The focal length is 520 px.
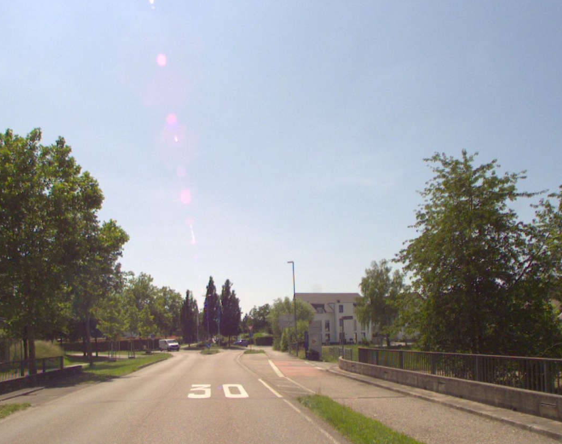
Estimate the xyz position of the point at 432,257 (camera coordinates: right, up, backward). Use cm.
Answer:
(553, -145, -2057)

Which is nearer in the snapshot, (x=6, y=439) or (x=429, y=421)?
(x=6, y=439)

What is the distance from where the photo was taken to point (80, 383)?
18372 millimetres

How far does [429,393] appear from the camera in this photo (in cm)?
1264

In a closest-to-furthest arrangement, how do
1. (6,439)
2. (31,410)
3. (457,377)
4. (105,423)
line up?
(6,439)
(105,423)
(31,410)
(457,377)

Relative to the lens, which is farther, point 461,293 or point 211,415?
point 461,293

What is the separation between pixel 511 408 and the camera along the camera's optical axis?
9782 mm

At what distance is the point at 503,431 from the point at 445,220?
15189mm

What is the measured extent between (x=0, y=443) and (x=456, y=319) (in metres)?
17.7

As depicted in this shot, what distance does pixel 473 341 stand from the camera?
20.5m

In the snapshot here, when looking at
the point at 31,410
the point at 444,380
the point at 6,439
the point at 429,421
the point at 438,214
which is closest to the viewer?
the point at 6,439

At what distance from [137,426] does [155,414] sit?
4.39ft

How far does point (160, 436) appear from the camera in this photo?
7252mm

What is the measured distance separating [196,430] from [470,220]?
16.7 meters

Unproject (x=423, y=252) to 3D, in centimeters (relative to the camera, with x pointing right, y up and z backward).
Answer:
(528, -128, -2093)

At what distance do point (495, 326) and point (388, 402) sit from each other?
43.8 ft

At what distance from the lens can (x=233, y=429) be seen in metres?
7.98

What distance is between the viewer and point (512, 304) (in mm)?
20181

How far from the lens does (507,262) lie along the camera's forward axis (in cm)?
2268

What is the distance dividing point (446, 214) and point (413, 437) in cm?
1427

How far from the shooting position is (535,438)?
7665 millimetres

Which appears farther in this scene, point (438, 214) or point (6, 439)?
point (438, 214)

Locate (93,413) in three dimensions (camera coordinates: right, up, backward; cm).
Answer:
(-393, -388, -987)
